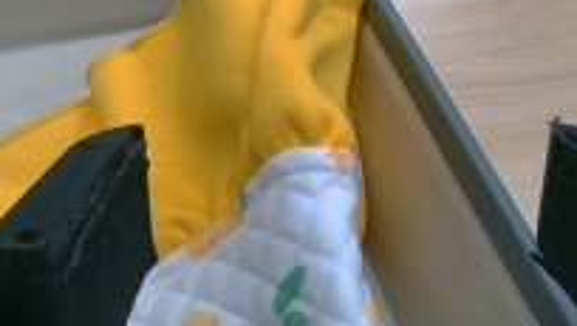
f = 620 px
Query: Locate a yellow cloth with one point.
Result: (250, 58)
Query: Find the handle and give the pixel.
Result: I can't spot any handle.
